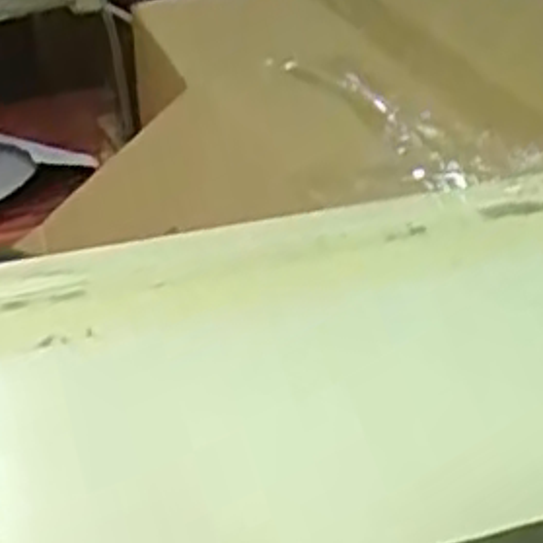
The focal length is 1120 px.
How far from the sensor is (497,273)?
596 mm

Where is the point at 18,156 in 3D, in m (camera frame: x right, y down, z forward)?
(-0.252, -0.114, 1.099)

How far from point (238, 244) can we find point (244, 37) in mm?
579

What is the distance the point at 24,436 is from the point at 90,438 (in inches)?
1.34

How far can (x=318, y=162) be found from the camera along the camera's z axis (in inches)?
33.59

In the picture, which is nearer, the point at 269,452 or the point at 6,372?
the point at 6,372

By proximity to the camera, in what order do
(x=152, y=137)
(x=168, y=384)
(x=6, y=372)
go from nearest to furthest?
(x=6, y=372)
(x=168, y=384)
(x=152, y=137)

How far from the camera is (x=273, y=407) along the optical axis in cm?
58.0

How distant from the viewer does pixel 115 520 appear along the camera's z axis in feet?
1.873

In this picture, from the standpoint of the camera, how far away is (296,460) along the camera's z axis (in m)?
0.597

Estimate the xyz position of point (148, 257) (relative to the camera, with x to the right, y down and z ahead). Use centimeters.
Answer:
(-6.3, -0.7, 57.2)

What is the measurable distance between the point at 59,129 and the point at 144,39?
0.813 feet

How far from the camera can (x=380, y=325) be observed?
583 millimetres

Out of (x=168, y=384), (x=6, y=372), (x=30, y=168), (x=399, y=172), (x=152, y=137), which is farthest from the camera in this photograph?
(x=30, y=168)

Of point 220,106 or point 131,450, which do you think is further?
point 220,106

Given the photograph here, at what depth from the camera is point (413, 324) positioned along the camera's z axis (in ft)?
1.934

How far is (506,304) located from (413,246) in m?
0.061

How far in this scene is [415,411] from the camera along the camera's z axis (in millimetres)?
614

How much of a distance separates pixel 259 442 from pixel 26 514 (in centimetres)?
12.3

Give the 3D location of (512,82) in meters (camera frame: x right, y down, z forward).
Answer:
(0.197, -0.155, 0.916)

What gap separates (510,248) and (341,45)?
0.533 meters

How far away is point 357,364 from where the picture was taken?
58.7 cm

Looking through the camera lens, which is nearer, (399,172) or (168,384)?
(168,384)
